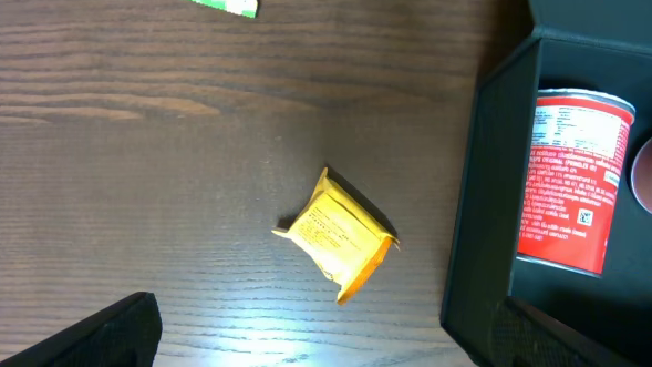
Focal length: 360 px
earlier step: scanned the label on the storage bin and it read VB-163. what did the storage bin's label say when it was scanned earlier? the bin's label read VB-163.
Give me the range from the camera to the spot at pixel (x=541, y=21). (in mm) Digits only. 196
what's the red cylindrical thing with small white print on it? it looks like a tin can with a printed label.
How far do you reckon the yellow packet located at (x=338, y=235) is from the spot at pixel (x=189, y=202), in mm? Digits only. 117
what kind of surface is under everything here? it's a brownish wood-grain surface, like a tabletop.
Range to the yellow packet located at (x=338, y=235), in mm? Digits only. 240
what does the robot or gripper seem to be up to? it looks like it's picking up small items and packing them into a box, though that's a guess from one photo.
